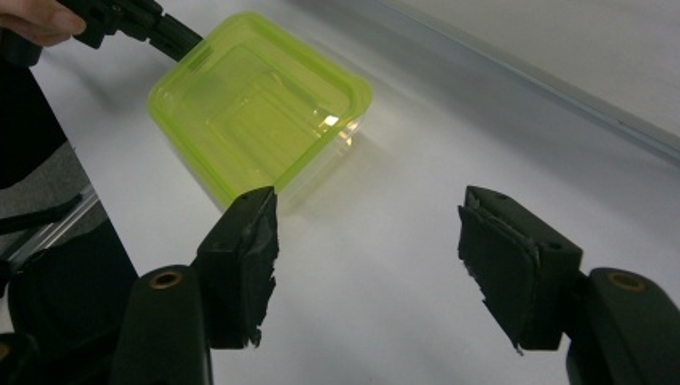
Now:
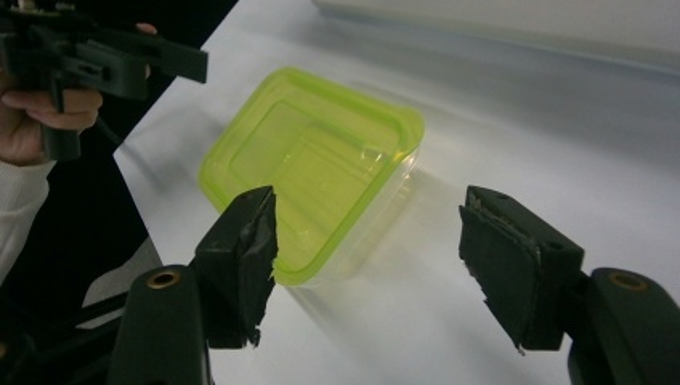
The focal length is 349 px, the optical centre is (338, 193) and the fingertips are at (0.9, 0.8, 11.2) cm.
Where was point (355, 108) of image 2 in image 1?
[314, 68]
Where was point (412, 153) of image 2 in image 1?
[358, 118]
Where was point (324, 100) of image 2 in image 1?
[285, 54]
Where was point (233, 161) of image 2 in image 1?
[186, 94]
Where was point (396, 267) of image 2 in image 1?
[331, 211]
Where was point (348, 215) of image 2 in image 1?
[294, 164]
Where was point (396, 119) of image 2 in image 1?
[350, 86]
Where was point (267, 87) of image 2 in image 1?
[228, 27]
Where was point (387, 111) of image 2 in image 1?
[343, 78]
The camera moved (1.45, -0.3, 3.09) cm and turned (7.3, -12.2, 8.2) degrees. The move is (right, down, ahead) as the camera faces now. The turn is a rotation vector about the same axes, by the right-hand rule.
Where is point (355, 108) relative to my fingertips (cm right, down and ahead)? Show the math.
Match in image 1: (314, 68)
Lens distortion: small
Without the rotation = (314, 68) rotated by (-7.3, 12.2, -8.2) degrees = (374, 115)
Shift in x = 374 − 355 = 19 px
Pixels from centre = 374 − 338 = 36 px
Depth = (focal length × move right − pixels from centre × move ahead) ÷ shift = (349 × 1.45 − 36 × 3.09) ÷ 19 = (506.05 − 111.24) ÷ 19 = 394.81 ÷ 19 = 20.8 cm
Right of the camera = (x − centre x) × depth ÷ focal length = (355 − 338) × 20.8 ÷ 349 = 1.0 cm
Down from the camera = (y − centre y) × depth ÷ focal length = (108 − 193) × 20.8 ÷ 349 = -5.1 cm
From the fingertips = (right, down, depth) − fingertips = (1.0, -5.1, 20.8) − (0.9, 0.8, 11.2) = (0.1, -5.9, 9.6) cm
Would the fingertips close on that exact spot? no
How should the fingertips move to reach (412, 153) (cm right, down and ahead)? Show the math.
Match in image 1: (358, 118)
Lens distortion: small
Without the rotation = (358, 118) rotated by (-7.3, 12.2, -8.2) degrees = (425, 154)
Shift in x = 425 − 412 = 13 px
Pixels from centre = 425 − 338 = 87 px
Depth = (focal length × move right − pixels from centre × move ahead) ÷ shift = (349 × 1.45 − 87 × 3.09) ÷ 13 = (506.05 − 268.83) ÷ 13 = 237.22 ÷ 13 = 18.2 cm
Right of the camera = (x − centre x) × depth ÷ focal length = (412 − 338) × 18.2 ÷ 349 = 3.9 cm
Down from the camera = (y − centre y) × depth ÷ focal length = (153 − 193) × 18.2 ÷ 349 = -2.1 cm
From the fingertips = (right, down, depth) − fingertips = (3.9, -2.1, 18.2) − (0.9, 0.8, 11.2) = (3.0, -2.9, 7.0) cm
Would the fingertips close on that exact spot? no
